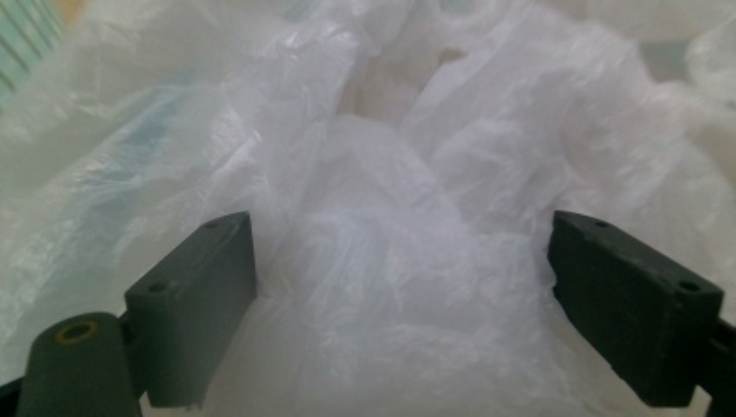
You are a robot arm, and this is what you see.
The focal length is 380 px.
How far back from the lens is point (146, 244)?
a: 83 millimetres
b: 118 millimetres
Answer: b
Distance of point (547, 287) relative to point (544, 218)?
a: 83 millimetres
b: 43 millimetres
c: 22 millimetres
Answer: c
If I'm looking through this camera, how far away is point (547, 287)?
a: 101 millimetres
b: 50 millimetres
Answer: a
